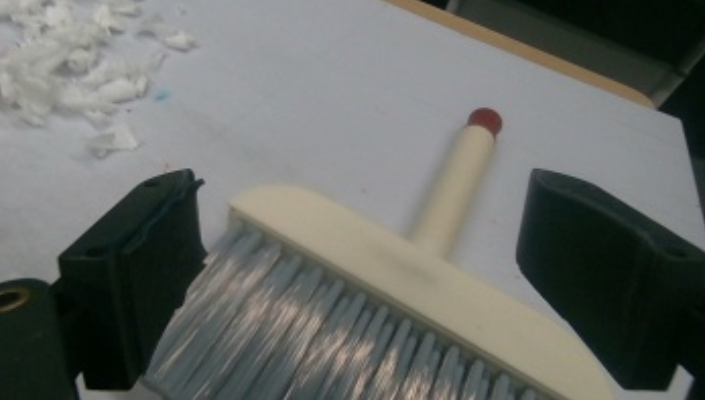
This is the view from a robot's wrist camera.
At what distance from the camera does the spot at (496, 260) appear?
(1) 72.5 centimetres
(2) 23.1 centimetres
(3) 40.9 centimetres
(2)

How far away from the viewer does the spot at (165, 376) sit?
(1) 14.0 centimetres
(2) 9.9 centimetres
(1)

What's the depth to the spot at (295, 370)?
(1) 15.3 centimetres
(2) 26.0 centimetres
(1)

closer to camera: the spot at (661, 368) or the spot at (496, 102)?
(1) the spot at (661, 368)
(2) the spot at (496, 102)
(1)

Of the spot at (210, 344) and the spot at (248, 169), which one is farther from the camera?
(1) the spot at (248, 169)
(2) the spot at (210, 344)
(1)

Could you tell me how far apart the spot at (248, 169) and the spot at (295, 370) really are?
(1) 11.0 centimetres
(2) 6.9 centimetres
(1)

